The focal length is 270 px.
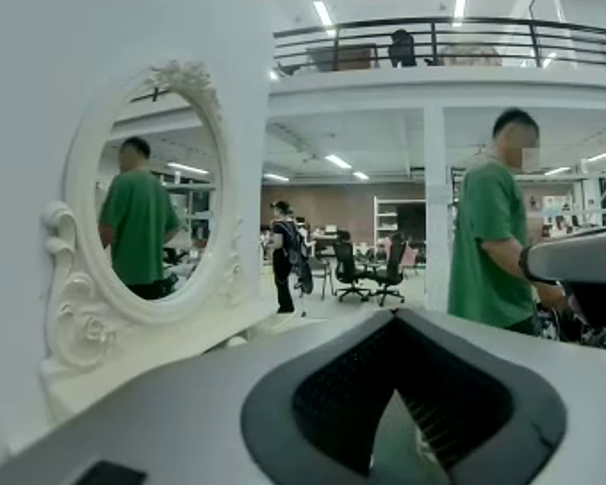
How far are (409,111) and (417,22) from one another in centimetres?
139.5

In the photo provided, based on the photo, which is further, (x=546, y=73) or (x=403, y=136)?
(x=403, y=136)

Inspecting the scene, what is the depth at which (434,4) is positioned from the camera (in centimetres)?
306.0

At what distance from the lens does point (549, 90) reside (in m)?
1.808

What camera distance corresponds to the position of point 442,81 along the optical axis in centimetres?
226.5

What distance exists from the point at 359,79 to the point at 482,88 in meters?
1.438

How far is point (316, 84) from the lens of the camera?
2859mm

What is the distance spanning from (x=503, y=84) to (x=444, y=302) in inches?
100.12

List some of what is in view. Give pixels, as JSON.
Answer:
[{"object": "oval mirror", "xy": [147, 211]}]

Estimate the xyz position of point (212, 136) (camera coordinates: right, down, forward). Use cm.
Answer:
(-32.0, -34.2, 89.7)

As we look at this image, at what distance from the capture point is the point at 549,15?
73.78 inches

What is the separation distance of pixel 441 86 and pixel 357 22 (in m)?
1.609

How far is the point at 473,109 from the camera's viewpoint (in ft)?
7.656

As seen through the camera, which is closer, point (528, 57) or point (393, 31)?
point (528, 57)

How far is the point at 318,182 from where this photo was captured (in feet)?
19.714

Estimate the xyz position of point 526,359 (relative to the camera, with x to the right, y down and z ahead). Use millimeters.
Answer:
(52, 34, 53)

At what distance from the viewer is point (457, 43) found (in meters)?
2.313

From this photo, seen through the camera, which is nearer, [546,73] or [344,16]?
[546,73]
